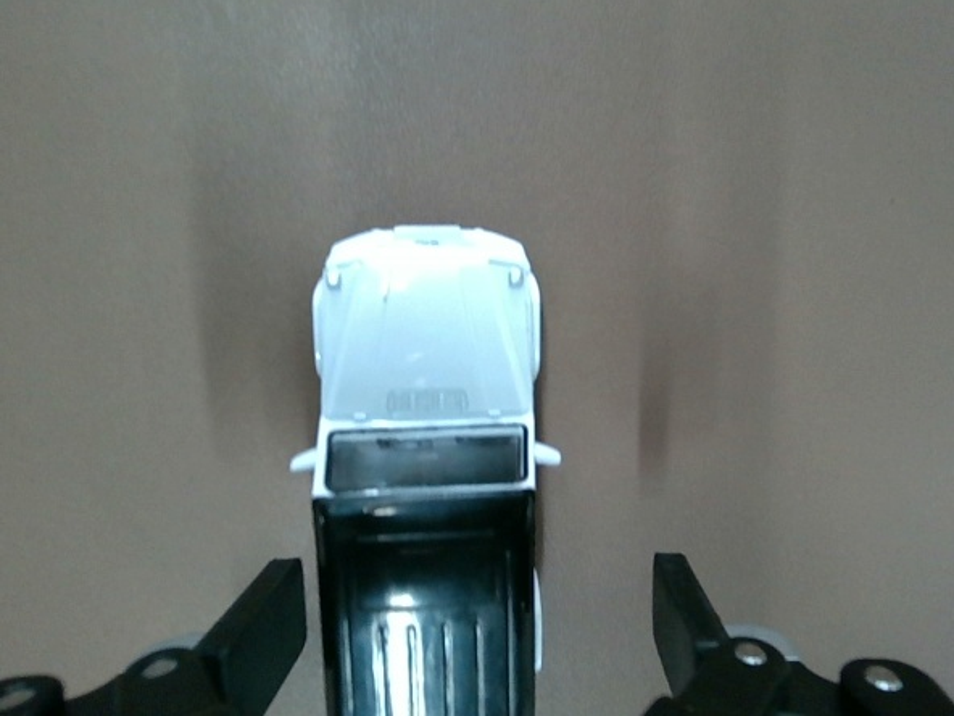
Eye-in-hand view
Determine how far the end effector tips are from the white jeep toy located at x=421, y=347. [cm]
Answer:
Approx. 6.7 centimeters
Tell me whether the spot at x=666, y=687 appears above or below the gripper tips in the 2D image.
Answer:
Below
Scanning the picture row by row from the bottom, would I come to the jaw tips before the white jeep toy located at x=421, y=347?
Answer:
Yes
